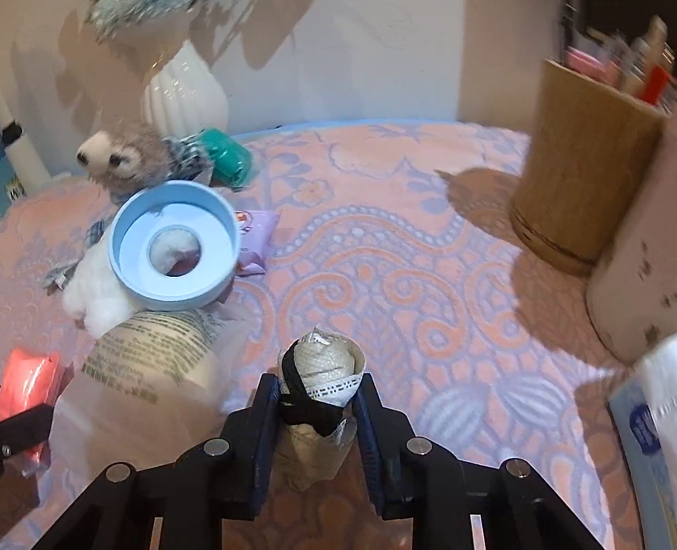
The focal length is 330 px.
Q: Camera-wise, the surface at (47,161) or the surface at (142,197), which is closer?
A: surface at (142,197)
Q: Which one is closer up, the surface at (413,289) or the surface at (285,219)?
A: surface at (413,289)
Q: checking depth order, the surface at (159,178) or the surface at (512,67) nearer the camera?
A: surface at (159,178)
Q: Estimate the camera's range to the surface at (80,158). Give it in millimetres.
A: 119
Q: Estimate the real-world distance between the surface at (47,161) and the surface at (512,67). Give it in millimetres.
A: 697
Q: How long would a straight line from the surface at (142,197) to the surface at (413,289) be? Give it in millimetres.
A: 149
